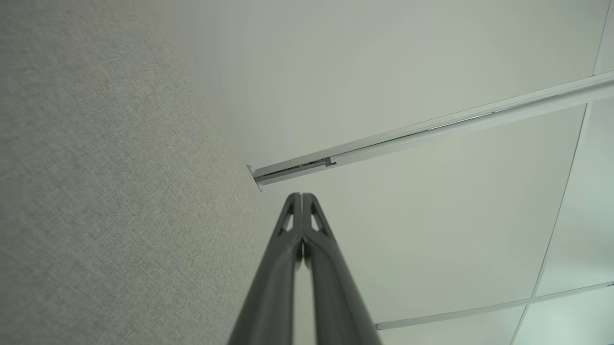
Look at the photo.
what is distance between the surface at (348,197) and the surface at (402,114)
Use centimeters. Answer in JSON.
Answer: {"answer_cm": 31.7}
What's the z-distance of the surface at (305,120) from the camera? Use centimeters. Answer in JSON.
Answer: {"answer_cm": 67.5}
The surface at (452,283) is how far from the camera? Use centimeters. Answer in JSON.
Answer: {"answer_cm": 106.2}
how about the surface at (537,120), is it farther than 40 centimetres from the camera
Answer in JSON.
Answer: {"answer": true}
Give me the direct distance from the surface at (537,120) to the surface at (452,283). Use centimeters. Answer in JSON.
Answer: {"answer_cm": 76.4}
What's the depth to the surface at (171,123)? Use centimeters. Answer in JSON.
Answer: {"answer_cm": 23.6}
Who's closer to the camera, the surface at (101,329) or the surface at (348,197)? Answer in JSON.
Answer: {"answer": "surface at (101,329)"}
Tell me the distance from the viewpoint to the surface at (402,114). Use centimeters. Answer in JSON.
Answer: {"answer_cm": 66.7}
